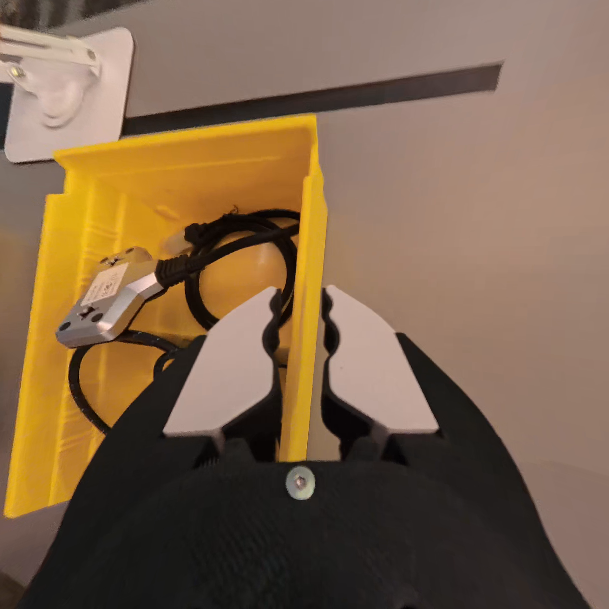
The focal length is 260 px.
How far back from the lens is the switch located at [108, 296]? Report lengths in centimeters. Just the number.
17.4
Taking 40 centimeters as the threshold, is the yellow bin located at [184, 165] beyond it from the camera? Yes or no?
no
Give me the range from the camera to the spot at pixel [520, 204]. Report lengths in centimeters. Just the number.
19.9
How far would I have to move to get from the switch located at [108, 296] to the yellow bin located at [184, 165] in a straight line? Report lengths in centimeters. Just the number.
11.1
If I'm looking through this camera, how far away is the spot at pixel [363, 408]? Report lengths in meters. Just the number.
0.069
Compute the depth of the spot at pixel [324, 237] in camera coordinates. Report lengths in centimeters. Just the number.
21.9
